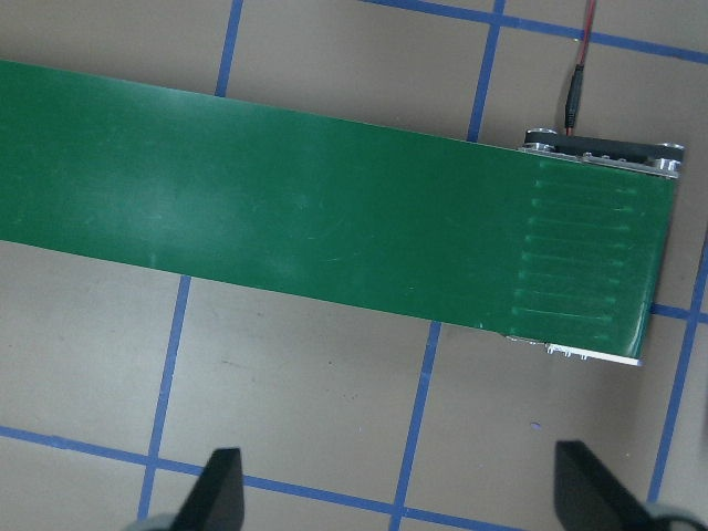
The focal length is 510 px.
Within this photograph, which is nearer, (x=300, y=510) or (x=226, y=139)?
(x=226, y=139)

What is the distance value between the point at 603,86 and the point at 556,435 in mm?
334

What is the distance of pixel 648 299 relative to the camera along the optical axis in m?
0.418

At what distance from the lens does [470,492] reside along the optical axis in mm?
497

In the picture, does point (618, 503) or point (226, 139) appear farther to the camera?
point (226, 139)

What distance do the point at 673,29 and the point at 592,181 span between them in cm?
19.5

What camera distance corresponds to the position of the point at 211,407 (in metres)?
0.498

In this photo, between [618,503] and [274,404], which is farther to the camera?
[274,404]

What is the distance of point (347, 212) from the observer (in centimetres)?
41.9

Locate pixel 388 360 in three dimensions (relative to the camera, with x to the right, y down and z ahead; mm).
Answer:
(29, 92, 492)

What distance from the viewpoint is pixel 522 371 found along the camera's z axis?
1.610 ft

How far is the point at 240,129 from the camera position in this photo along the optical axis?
41.8 centimetres

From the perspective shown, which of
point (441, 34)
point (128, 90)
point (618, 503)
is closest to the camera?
point (618, 503)

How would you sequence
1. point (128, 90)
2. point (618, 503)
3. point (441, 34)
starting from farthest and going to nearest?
point (441, 34) > point (128, 90) > point (618, 503)

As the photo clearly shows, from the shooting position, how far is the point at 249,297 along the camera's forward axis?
0.492 metres

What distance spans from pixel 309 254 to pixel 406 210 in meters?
0.088

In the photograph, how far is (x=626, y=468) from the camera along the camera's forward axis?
49.4 centimetres

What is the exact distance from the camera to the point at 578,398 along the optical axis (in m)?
0.491

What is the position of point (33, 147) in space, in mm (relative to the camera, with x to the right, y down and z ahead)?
(-268, -97, 421)

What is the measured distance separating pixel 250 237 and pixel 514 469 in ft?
1.099

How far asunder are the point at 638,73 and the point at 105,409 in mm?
602

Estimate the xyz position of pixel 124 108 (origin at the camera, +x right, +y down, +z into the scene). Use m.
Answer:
(-0.192, -0.128, 0.418)

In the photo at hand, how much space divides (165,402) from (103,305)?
4.37 inches
